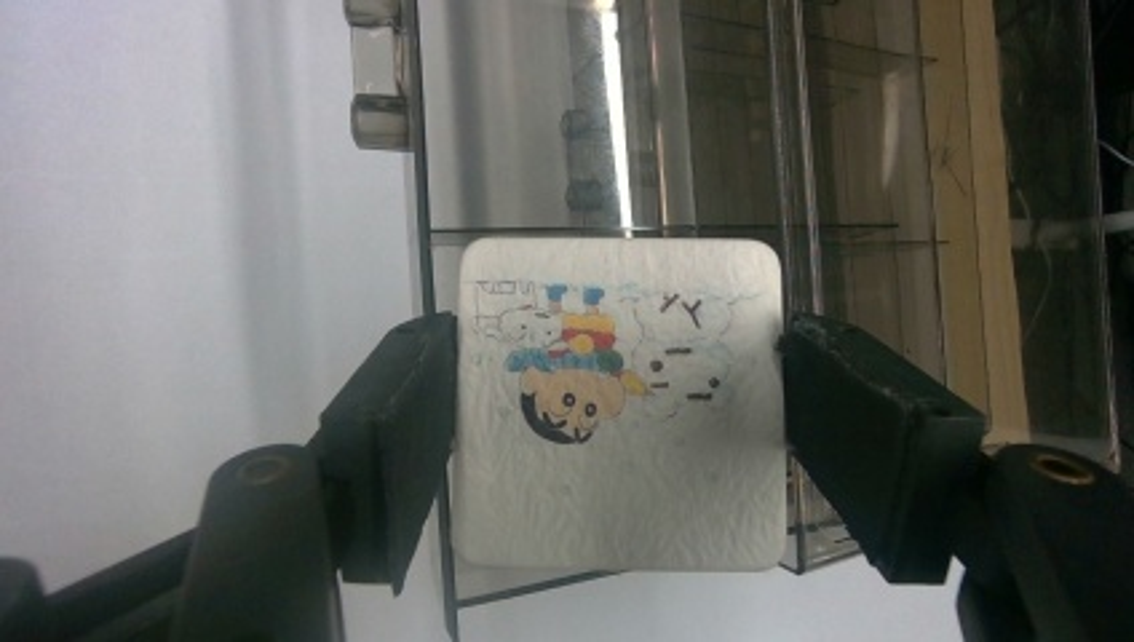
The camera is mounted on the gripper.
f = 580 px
Query: How far is the cartoon card from me, looking through this camera? (Unit: millimeters) Leave out the unit.
Result: 86
Query: Does the cartoon card have a width larger than 70 mm? (Y/N)
Result: N
